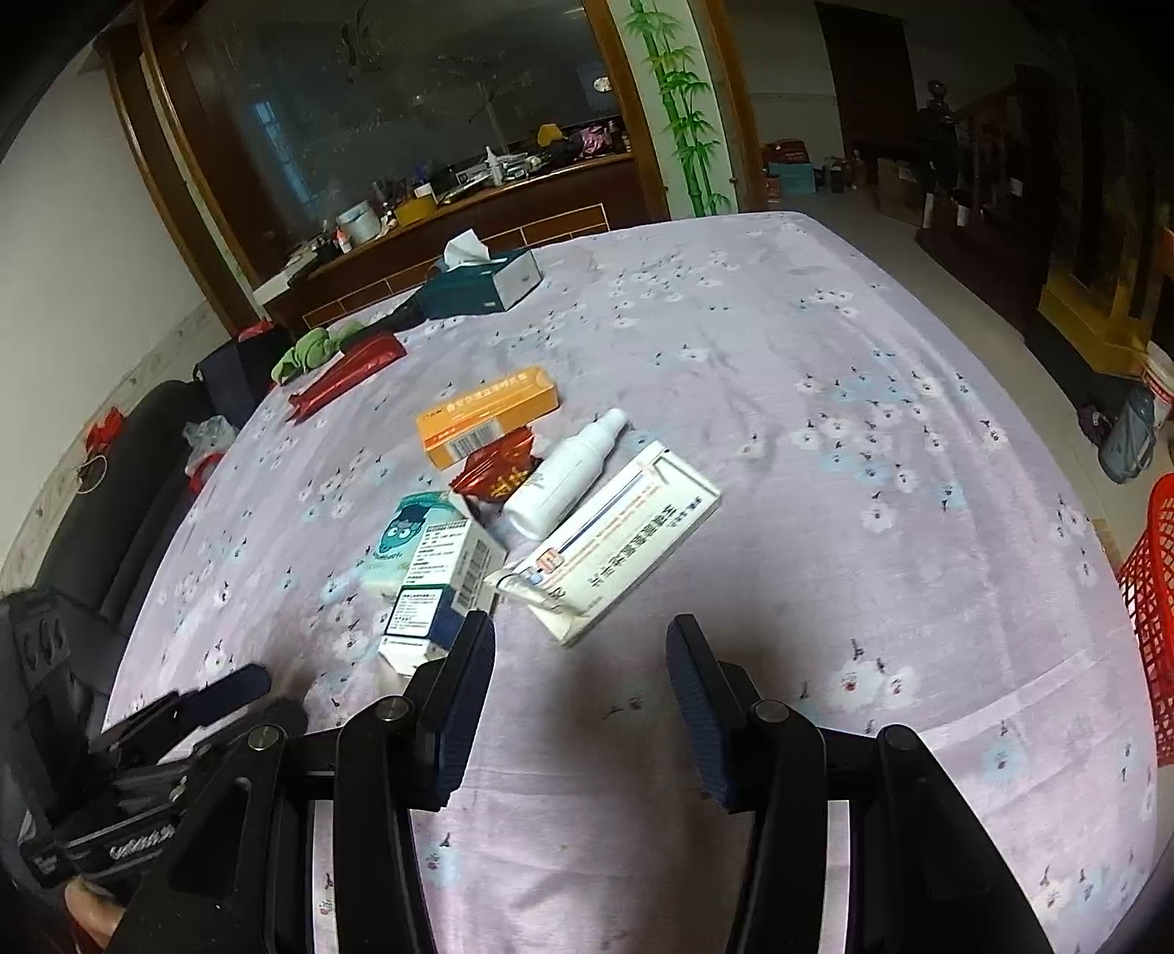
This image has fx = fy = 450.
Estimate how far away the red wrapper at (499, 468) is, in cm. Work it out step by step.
Actual size ≈ 5.1 cm
Opposite edges: (465, 500), (534, 437)
Apparent size = √((534 − 465)² + (500 − 437)²) = 93 px
Distance = focal length × actual size / apparent size = 450 × 5.1 / 93 = 24.7 cm
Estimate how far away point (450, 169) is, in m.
0.91
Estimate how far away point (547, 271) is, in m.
0.56
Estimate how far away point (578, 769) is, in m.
0.17
